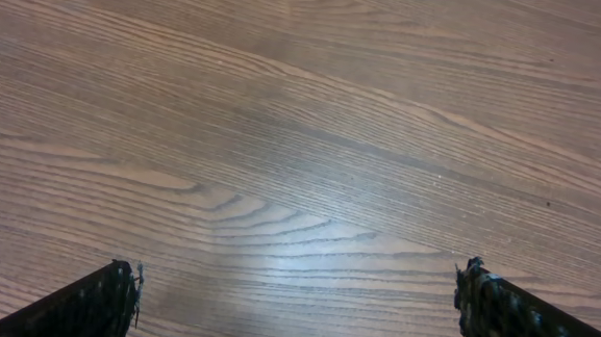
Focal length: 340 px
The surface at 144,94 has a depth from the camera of 34.8 cm.
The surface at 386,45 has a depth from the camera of 41.6 cm.
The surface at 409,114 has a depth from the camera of 39.0 cm.
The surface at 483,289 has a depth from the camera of 8.6 cm.
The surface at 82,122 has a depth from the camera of 33.0 cm.
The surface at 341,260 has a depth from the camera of 32.7 cm.
